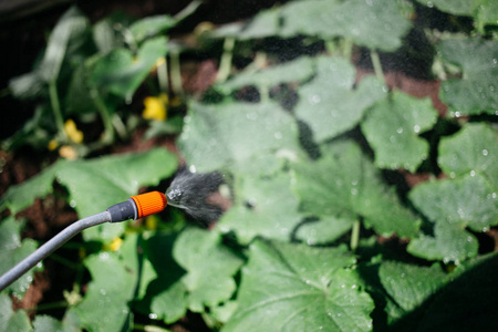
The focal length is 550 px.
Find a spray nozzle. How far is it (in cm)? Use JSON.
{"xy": [138, 207], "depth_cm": 59.3}
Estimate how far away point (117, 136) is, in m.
1.191
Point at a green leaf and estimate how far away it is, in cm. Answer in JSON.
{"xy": [351, 192], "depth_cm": 81.8}
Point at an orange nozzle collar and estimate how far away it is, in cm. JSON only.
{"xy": [149, 204], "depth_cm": 60.0}
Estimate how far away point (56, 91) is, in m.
1.127
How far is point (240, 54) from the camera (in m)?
1.202
